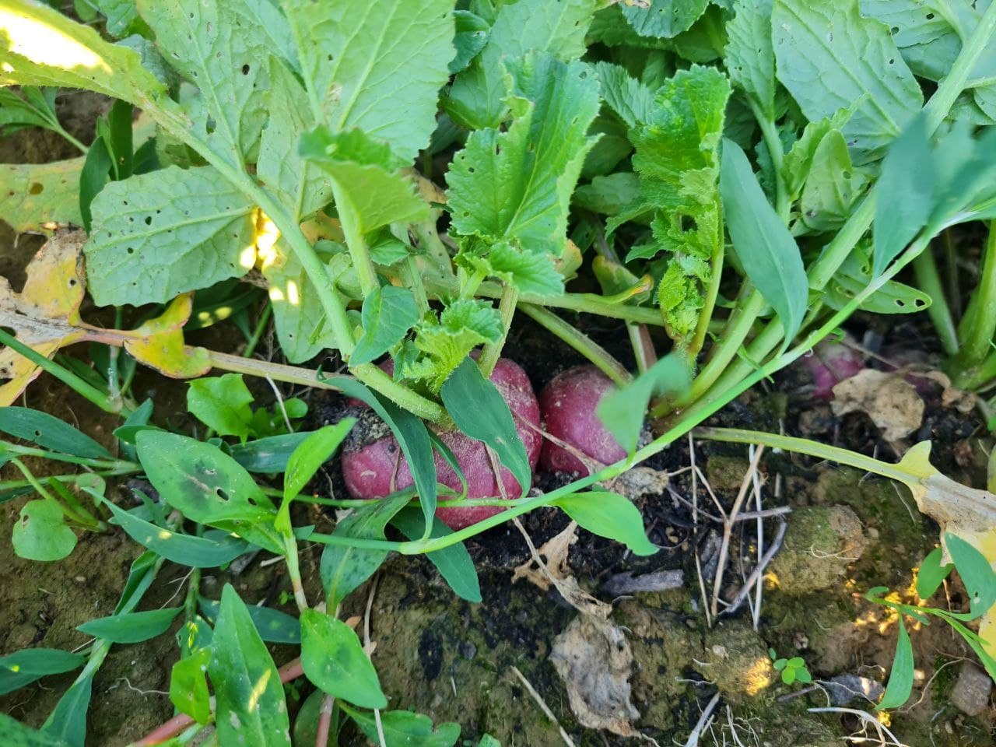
Query: Which has the larger depth value, the green leaf seen at column 527, row 159 or the partially buried radish seen at column 472, row 457?
Result: The partially buried radish.
Query: What's the camera depth reading for the yellowing leaf seen at column 170, row 342?
Result: Approx. 28.8 centimeters.
Query: Distance of the green stem seen at column 807, row 449 from the lens?
Result: Approx. 28.3 centimeters.
Query: depth from camera for the surface at column 741, row 558
Result: Approx. 29.9 centimeters.
Query: From where this photo was taken, how far away is the surface at column 893, row 423?
Result: Approx. 31.6 centimeters.
